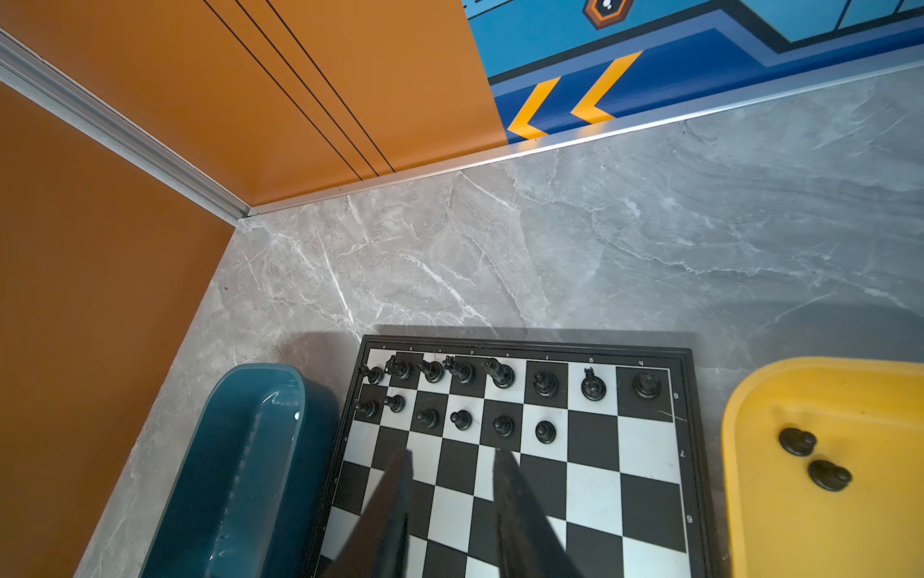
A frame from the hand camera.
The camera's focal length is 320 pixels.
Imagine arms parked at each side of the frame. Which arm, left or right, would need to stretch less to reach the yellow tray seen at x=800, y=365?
right
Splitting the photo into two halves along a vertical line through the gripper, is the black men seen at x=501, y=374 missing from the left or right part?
left
